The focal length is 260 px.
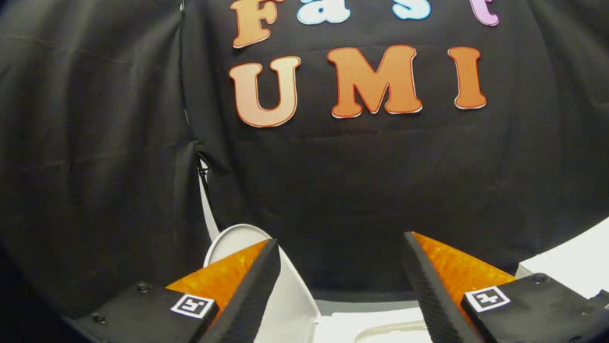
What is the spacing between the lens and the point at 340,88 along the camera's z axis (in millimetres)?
971

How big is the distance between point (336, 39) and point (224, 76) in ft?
1.813

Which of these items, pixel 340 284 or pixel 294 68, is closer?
pixel 294 68

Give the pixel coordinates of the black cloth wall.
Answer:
(68, 144)

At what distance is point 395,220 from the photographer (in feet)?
3.514

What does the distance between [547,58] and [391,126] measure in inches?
38.51

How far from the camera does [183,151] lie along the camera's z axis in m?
1.125

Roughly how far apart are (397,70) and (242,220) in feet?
3.681

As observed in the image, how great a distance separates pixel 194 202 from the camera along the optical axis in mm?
1175

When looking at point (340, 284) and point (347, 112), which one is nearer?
point (347, 112)

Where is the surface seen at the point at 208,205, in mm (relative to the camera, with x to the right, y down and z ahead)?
(-509, 217, 1276)

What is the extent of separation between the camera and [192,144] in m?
1.163

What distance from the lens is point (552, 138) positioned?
803mm

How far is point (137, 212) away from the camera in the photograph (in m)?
0.876

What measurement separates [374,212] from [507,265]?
915 millimetres

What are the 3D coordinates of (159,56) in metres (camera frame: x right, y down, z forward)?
(-0.704, -0.568, 0.940)

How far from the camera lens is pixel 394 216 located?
106.7 cm

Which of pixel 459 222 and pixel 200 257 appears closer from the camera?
pixel 459 222
